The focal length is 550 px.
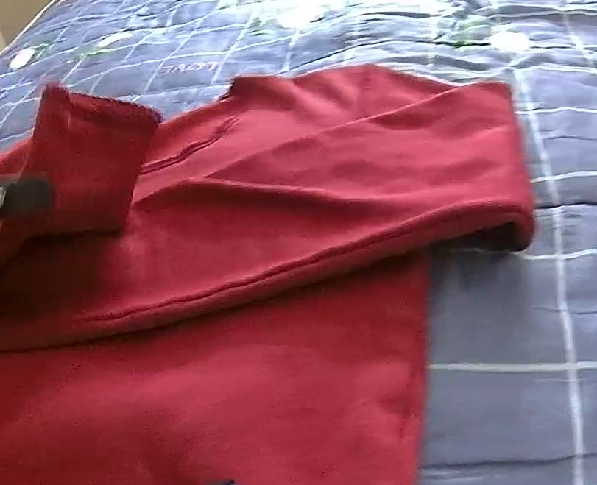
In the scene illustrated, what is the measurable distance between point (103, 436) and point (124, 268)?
106 millimetres

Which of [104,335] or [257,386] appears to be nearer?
[257,386]

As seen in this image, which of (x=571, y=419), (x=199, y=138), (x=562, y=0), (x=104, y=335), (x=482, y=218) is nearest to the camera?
(x=571, y=419)

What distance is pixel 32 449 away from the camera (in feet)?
0.720

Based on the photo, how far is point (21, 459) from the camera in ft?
0.713

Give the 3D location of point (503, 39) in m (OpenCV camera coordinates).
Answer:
(0.166, -0.184, 0.432)

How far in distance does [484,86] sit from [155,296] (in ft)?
0.754

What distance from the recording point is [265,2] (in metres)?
0.630

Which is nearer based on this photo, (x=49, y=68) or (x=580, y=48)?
(x=580, y=48)

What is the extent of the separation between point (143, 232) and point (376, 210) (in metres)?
0.143

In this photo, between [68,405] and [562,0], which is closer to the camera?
[68,405]

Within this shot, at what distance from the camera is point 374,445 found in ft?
0.573

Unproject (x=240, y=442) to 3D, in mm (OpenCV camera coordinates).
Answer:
(-23, 71, 190)

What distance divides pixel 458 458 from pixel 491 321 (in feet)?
0.213

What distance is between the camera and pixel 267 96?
405 mm

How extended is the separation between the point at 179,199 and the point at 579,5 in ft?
1.429

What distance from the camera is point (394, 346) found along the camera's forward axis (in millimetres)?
208

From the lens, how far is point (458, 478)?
0.174m

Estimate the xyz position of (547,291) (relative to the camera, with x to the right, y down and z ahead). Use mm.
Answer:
(111, 20, 226)

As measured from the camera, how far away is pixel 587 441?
0.565 ft

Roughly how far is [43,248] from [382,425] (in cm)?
23.8

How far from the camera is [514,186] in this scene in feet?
0.780

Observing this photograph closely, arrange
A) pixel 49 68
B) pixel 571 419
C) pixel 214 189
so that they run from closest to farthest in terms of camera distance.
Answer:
pixel 571 419 → pixel 214 189 → pixel 49 68
